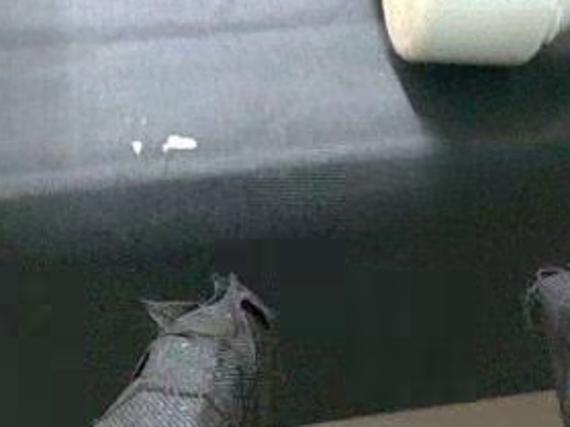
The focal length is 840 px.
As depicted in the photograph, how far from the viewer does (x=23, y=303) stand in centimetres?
23.5

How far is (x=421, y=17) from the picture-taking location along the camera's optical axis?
22.4 cm

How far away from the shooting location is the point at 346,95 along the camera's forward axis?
244 millimetres

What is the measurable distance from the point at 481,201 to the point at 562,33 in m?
0.065

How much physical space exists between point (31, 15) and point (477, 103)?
5.87 inches

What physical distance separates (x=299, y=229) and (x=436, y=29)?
66 millimetres

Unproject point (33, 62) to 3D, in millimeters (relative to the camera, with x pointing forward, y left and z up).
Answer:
(264, 77, 46)

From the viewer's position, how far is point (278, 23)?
272 mm

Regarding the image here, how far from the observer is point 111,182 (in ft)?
0.747

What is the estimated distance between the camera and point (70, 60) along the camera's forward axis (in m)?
0.264

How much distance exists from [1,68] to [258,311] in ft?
0.630

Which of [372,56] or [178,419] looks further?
[372,56]

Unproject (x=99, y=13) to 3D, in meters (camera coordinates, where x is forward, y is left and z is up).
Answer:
(0.282, 0.061, 0.066)

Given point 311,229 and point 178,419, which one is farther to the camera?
point 311,229

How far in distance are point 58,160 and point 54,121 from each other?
0.65 inches

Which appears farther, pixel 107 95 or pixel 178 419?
pixel 107 95

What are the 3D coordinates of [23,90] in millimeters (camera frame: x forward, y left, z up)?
(254, 77, 36)

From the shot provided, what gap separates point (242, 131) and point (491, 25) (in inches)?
2.95

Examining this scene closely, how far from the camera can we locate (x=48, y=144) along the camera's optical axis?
23.8cm

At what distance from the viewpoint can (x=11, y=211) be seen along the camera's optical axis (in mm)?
228

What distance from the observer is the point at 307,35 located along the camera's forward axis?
26.6 cm
